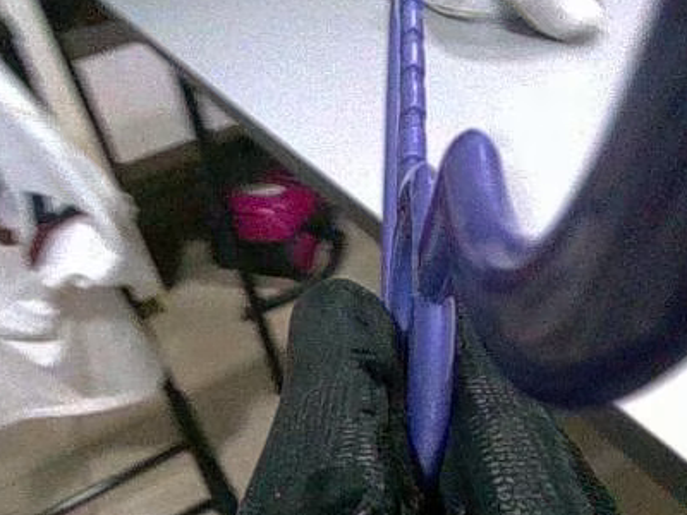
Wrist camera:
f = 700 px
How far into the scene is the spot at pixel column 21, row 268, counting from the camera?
approximately 78.0 cm
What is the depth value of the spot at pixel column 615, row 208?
approximately 6.1 cm
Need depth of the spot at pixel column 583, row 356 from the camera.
approximately 6.5 cm
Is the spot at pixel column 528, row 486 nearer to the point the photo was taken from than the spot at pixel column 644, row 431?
yes
